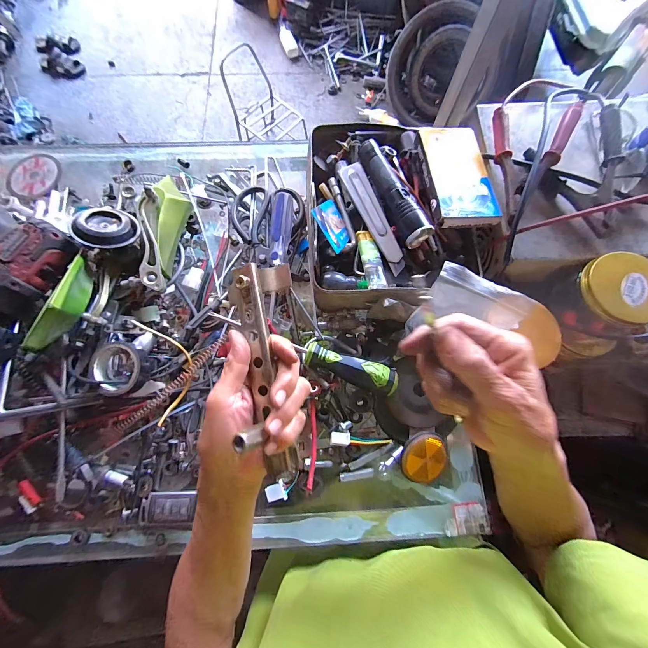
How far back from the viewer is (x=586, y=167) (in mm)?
384

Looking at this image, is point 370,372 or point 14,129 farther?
point 14,129

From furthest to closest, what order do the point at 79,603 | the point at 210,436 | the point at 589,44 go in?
the point at 589,44
the point at 79,603
the point at 210,436

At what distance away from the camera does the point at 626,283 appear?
12.69 inches

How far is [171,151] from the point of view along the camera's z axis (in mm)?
457

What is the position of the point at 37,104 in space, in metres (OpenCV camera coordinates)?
(-1.648, -1.260, 1.714)

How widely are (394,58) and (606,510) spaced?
2.252 m

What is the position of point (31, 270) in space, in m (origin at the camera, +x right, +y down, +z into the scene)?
(-0.313, -0.057, 0.319)

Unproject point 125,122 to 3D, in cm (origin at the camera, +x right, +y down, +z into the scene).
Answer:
(-113.6, -115.1, 170.6)

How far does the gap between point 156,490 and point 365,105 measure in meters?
2.153

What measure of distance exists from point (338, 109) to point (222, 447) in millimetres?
2052

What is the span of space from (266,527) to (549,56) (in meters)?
2.971

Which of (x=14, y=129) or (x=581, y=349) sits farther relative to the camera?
(x=14, y=129)

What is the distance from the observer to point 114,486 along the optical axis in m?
0.327

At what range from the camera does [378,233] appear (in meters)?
0.361

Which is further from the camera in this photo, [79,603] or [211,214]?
[79,603]

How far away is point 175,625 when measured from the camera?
281mm

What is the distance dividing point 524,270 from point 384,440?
266 millimetres

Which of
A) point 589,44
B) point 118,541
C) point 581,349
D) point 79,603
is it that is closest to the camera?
point 118,541

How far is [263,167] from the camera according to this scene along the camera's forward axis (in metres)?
0.441

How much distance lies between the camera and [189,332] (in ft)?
1.225

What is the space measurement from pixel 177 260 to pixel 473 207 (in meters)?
0.366

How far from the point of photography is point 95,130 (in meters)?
1.688
